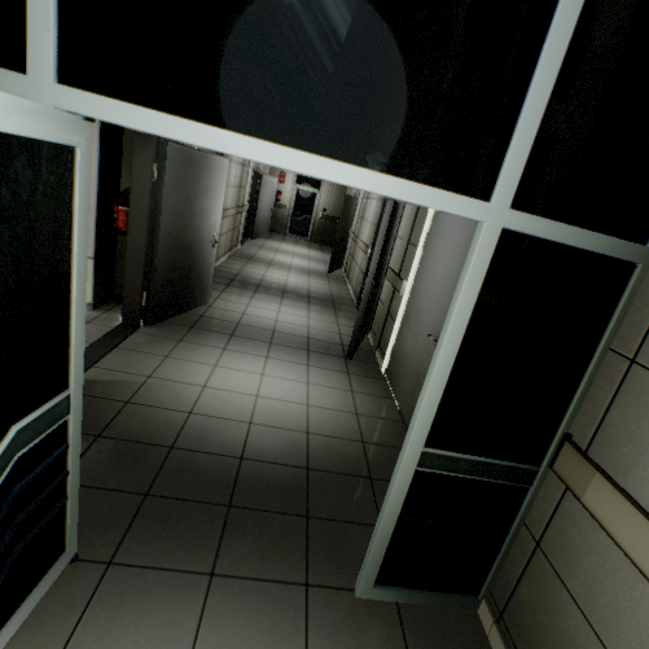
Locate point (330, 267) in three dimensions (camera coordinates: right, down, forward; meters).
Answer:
(0.19, -1.48, 11.11)

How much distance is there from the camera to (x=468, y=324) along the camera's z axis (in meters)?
1.73

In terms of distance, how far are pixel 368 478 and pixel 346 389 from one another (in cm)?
154

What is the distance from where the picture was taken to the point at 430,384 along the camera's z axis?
1772 mm

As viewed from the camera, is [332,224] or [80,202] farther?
[332,224]

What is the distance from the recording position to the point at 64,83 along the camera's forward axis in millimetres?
1436

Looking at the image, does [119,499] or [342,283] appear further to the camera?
[342,283]

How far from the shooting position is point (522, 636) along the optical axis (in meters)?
1.85

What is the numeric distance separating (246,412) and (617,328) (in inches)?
113

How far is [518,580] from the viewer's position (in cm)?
196

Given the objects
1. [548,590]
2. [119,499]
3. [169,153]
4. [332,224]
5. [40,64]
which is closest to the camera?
[40,64]

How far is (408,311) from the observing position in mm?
4786

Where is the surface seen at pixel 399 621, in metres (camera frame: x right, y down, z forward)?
(0.39, 1.55, 2.05)

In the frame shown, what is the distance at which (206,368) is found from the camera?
14.2 ft

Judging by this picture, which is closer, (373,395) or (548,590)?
(548,590)

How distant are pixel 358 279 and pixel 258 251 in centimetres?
406

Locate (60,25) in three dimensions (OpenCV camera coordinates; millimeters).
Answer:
(-817, -924, 1390)

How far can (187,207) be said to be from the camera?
5088 mm

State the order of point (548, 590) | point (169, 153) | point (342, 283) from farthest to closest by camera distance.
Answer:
point (342, 283), point (169, 153), point (548, 590)

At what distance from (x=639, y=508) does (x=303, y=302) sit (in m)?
6.68

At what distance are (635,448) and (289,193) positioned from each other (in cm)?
1650

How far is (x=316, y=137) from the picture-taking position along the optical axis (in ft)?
4.92

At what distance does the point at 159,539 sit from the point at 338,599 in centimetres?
102
